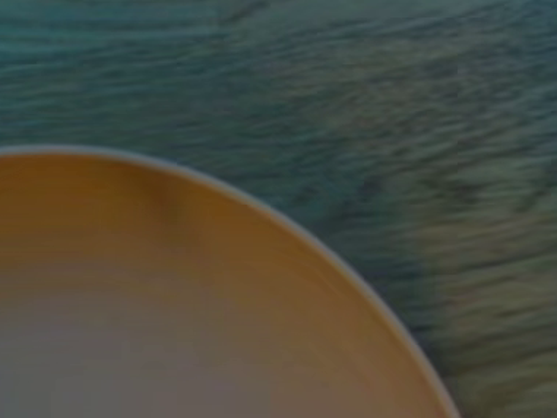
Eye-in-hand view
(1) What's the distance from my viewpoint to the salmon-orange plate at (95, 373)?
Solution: 0.201 metres.
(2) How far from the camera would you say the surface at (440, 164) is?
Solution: 0.208 metres.
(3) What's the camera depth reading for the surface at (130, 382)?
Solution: 0.200 metres.
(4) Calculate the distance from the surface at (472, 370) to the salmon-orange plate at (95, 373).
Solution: 0.086 metres.
